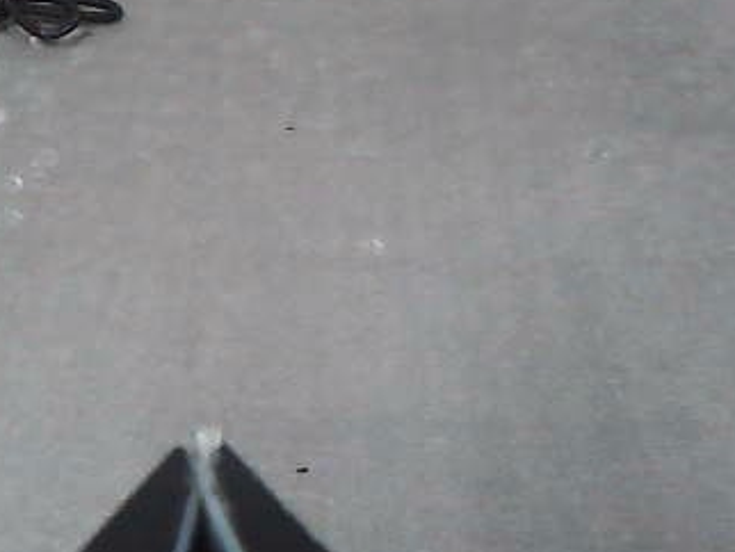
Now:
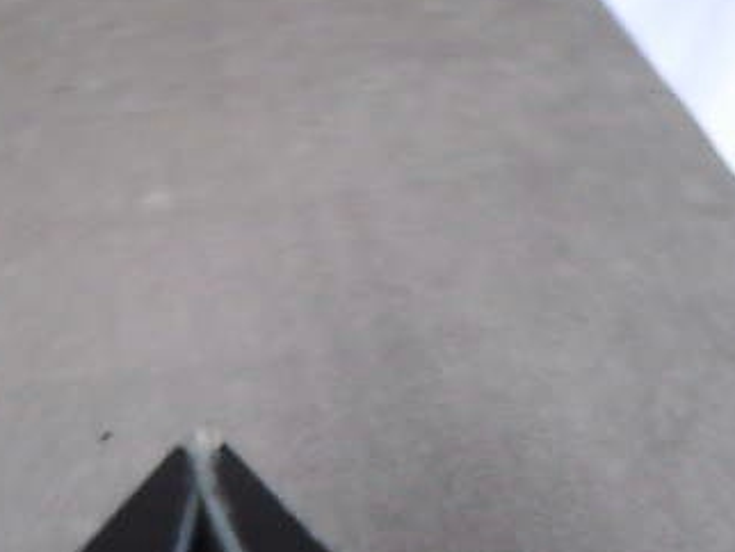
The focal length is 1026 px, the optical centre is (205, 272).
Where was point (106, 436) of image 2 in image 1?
[304, 469]
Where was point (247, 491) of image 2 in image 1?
on the gripper
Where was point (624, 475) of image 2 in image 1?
out of view
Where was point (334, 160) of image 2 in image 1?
[559, 226]
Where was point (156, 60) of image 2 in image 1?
[387, 107]
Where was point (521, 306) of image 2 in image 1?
out of view
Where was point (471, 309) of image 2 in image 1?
[691, 397]
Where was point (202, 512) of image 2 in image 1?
on the gripper
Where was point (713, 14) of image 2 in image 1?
out of view
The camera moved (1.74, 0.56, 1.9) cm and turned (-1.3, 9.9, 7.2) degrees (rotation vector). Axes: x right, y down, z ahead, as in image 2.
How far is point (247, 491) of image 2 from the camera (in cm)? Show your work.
In image 1: it moves with the camera, so can't triangulate
Estimated depth ~ 11.3 cm
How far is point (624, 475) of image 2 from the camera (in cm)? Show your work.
In image 1: out of view, so can't triangulate
Estimated depth ~ 45.4 cm
